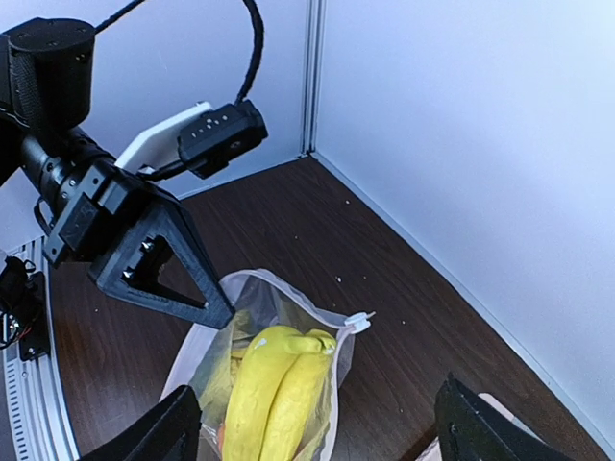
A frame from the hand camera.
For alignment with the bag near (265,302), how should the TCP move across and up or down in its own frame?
You'd move 1.3 inches left and 1.5 inches down.
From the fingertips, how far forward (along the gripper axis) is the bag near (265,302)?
Estimated 4.2 inches.
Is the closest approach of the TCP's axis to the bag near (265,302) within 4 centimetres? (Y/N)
N
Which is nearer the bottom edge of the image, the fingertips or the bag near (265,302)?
The fingertips are closer to the bottom edge than the bag near (265,302).
